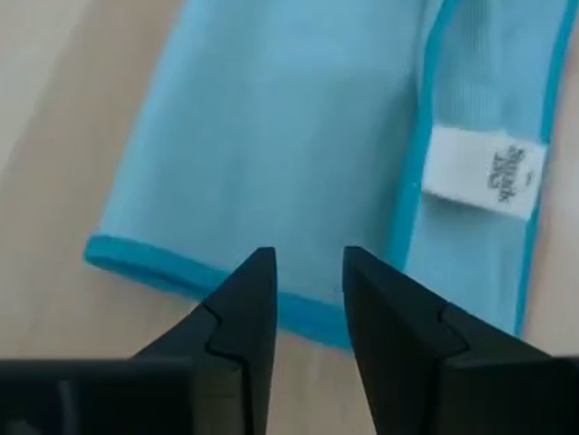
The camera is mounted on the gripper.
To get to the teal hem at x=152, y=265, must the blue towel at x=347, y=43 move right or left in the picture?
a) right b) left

b)

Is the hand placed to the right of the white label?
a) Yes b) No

b)

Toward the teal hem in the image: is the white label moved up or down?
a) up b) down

b)

